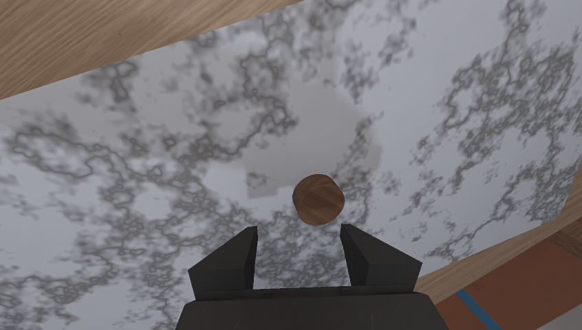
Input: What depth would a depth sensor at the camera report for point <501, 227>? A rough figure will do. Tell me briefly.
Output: Point <501, 227> has a depth from the camera of 325 millimeters.
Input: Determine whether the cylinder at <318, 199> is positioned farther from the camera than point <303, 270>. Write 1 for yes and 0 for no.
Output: 0
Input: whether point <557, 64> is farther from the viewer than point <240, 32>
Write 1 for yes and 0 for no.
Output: 1
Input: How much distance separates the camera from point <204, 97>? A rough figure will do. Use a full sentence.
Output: Relative to the camera, point <204, 97> sits at a depth of 164 millimeters.
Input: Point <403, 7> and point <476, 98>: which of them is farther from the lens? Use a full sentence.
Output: Ranking point <403, 7> and point <476, 98> by depth, the farther comes out as point <476, 98>.
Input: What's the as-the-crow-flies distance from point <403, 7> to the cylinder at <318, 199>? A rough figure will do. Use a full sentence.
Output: The real-world distance between point <403, 7> and the cylinder at <318, 199> is approximately 157 millimeters.
